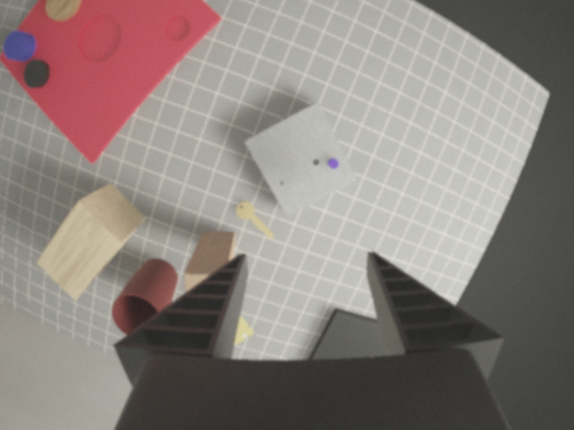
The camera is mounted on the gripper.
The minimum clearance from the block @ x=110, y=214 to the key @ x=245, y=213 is 10.3 cm.
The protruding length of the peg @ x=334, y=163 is 0.6 cm.
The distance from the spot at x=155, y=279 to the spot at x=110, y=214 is 8.0 cm.
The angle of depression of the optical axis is 73°.
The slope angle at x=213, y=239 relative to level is 90°.
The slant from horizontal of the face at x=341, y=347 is 0°.
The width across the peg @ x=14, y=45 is 3.4 cm.
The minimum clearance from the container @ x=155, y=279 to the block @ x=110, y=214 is 3.0 cm.
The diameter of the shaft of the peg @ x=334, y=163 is 1.0 cm.
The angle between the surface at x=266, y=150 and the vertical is 90°.
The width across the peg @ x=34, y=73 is 3.3 cm.
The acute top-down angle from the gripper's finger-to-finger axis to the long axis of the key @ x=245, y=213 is 41°.
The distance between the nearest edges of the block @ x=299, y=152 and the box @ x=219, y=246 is 6.0 cm.
